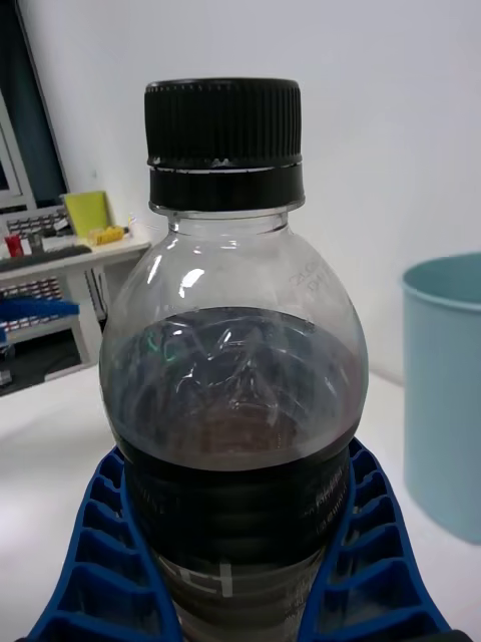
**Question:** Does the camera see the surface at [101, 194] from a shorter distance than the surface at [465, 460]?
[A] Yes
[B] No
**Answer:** B

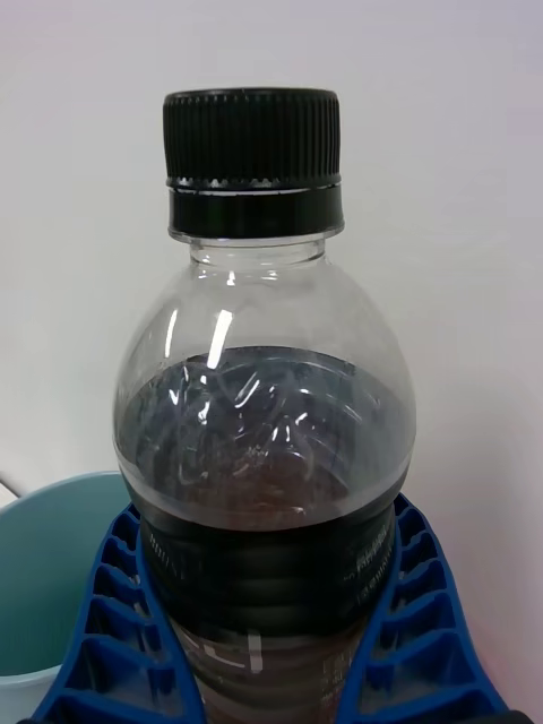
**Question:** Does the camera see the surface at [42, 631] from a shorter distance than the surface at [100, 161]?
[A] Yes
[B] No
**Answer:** B

